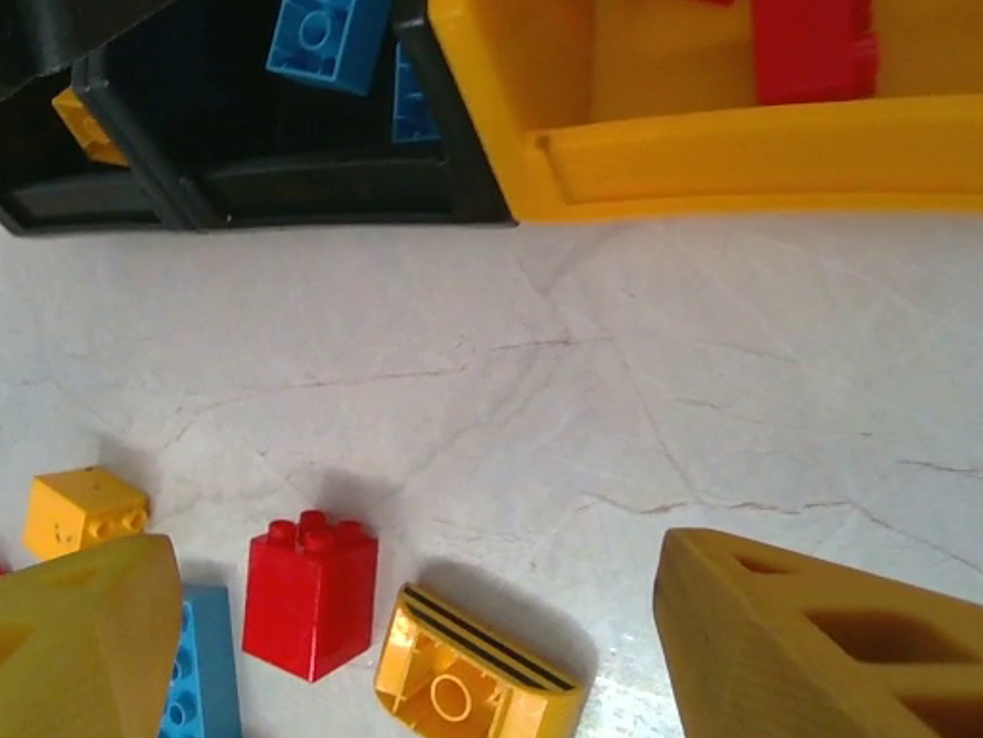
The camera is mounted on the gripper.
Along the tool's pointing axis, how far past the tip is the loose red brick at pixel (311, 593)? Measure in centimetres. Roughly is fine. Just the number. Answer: 10
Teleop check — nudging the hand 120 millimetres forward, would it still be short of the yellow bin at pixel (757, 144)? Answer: no
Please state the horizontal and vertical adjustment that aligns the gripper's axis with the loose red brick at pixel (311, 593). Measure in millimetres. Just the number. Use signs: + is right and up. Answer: (-31, -117)
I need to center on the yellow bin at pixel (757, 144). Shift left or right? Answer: right
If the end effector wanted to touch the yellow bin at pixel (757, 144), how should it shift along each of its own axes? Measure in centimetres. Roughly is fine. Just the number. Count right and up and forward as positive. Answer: (7, 3, 9)
